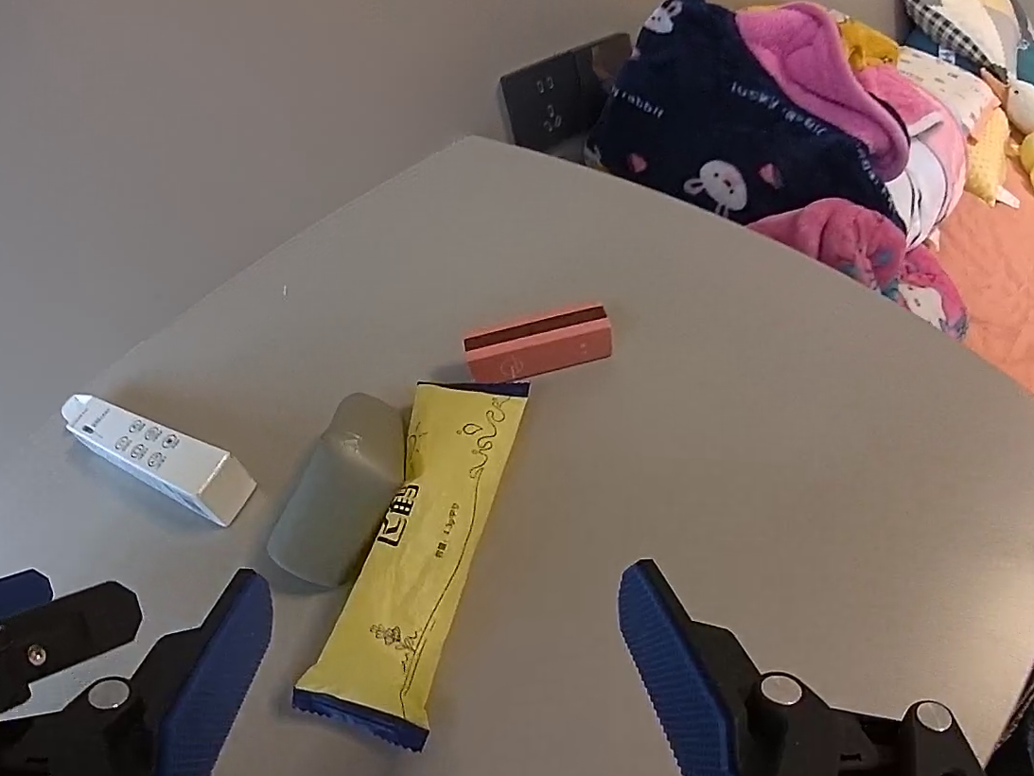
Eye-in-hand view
Q1. If pixels are streamed from the bottom row upward, does the yellow wrapper arrive after the wall socket?
A1. no

Q2. If you set aside whichever of the wall socket and the yellow wrapper is farther from the camera, is the yellow wrapper what remains?
A2. yes

Q3. Drag the white carton at pixel (x=157, y=458) horizontally toward the nearest side edge of the frame. Which of its sides is at the front, left or right?
A3. left

